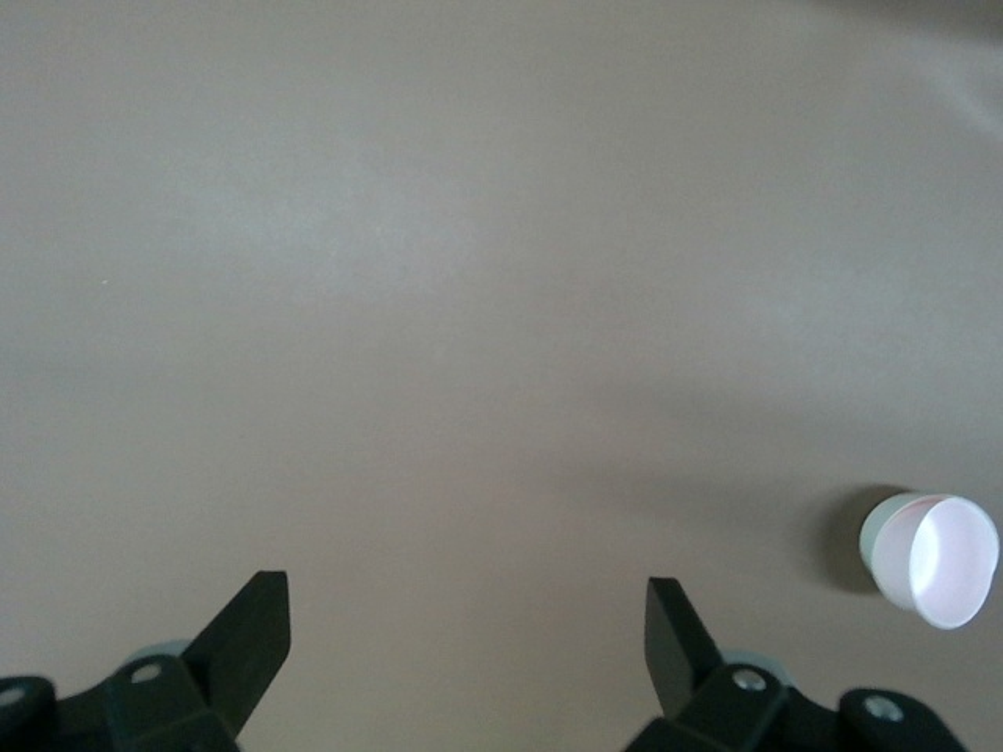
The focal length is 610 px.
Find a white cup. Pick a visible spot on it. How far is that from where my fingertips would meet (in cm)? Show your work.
Where the fingertips would meet: pixel (468, 612), depth ≈ 16.4 cm
White cup: pixel (928, 544), depth ≈ 58.3 cm
Ahead = object depth − fingertip depth = 58.3 − 16.4 = 41.9 cm
Right of the fingertips ≈ 41.9 cm
Down from the fingertips ≈ 9.4 cm
Straight-line distance = √(ahead² + right² + down²) = √(41.9² + 41.9² + 9.4²) = 60.0 cm
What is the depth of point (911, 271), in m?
0.594
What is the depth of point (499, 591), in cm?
64.1
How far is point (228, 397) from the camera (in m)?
0.624
